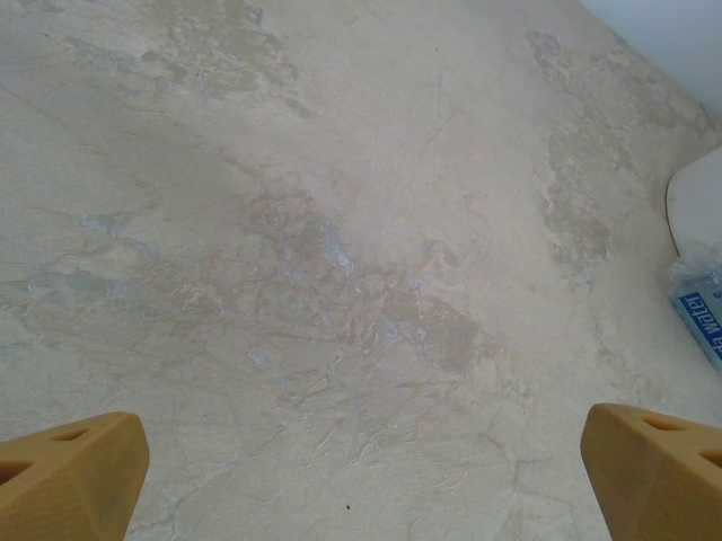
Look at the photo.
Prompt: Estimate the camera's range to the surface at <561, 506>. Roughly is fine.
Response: 27cm

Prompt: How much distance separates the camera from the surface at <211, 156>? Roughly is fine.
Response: 24cm

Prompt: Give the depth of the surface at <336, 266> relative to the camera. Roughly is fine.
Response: 26cm

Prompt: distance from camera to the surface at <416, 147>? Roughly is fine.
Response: 32cm

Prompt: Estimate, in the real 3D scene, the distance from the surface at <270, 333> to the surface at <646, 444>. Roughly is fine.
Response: 18cm

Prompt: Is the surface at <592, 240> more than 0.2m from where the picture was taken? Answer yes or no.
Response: Yes

